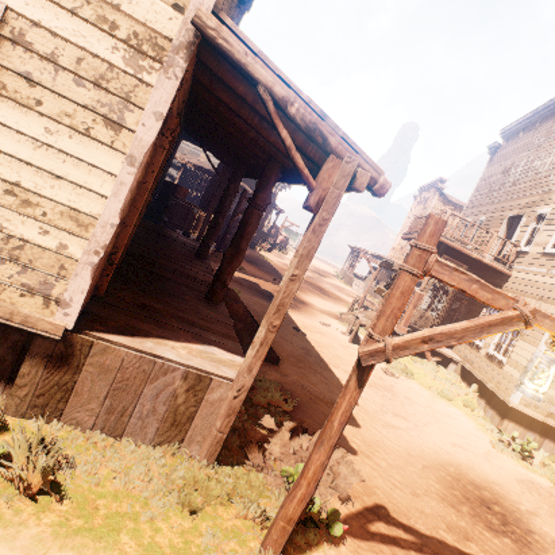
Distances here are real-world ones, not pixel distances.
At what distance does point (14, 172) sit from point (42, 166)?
0.74 ft

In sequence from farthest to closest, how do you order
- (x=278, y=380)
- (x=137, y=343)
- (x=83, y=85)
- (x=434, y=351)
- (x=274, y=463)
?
1. (x=434, y=351)
2. (x=278, y=380)
3. (x=274, y=463)
4. (x=137, y=343)
5. (x=83, y=85)

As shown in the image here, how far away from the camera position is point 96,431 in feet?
14.8

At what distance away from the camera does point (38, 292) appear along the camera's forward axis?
415 centimetres

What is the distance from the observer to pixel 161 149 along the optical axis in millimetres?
5169

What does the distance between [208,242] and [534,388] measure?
8864 millimetres

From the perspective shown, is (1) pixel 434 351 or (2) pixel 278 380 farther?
(1) pixel 434 351

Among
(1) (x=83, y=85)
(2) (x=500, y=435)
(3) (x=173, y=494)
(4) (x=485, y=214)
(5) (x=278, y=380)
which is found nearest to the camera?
(1) (x=83, y=85)

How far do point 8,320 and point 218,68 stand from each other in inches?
130

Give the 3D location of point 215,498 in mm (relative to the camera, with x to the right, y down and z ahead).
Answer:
(-578, 2135, 4236)

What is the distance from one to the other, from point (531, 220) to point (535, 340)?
5.83 metres

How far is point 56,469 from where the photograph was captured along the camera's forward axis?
12.6 ft

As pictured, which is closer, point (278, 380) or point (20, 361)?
point (20, 361)

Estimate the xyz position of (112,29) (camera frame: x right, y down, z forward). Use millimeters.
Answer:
(-1371, -2098, 3786)

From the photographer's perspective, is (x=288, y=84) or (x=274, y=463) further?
(x=274, y=463)

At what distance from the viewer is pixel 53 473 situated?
3890mm

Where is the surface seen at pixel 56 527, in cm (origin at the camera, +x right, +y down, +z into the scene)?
(-163, 187, 339)

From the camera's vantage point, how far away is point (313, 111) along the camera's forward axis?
14.3 ft

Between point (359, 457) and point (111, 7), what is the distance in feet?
21.3

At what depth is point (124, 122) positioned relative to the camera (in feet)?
13.0

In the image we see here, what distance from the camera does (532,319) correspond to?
11.0 ft

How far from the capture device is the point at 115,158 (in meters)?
4.03

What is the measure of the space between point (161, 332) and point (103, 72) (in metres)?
2.74
